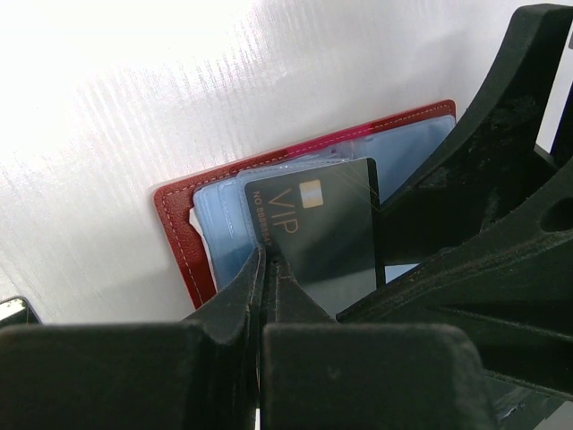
Prompt: Figure out whether the spot at pixel (234, 85) or the spot at pixel (337, 267) is nearer the camera.
Response: the spot at pixel (234, 85)

Prompt: Distance of the spot at pixel (384, 322) relative to the open card holder seen at (176, 235)? (Unit: cm)
Response: 8.5 centimetres

Prompt: which one closer to camera, the spot at pixel (384, 322) or the spot at pixel (219, 160)?
Response: the spot at pixel (384, 322)

Prompt: Tell me the distance from the camera to the spot at pixel (457, 93). (Unit: cm)
Response: 19.0 centimetres

Prompt: Determine whether the spot at pixel (374, 180) is positioned at a distance of less than 22 centimetres from the camera.
Response: yes

Prompt: depth from camera for the open card holder seen at (176, 235)
(Unit: cm)
Response: 14.0 centimetres

Prompt: the depth at the spot at pixel (551, 203)? (Unit: cm)
Response: 8.7 centimetres

Prompt: How far is the spot at pixel (457, 93) located from the spot at pixel (234, 85)? (Unit: cm)
Response: 12.6 centimetres

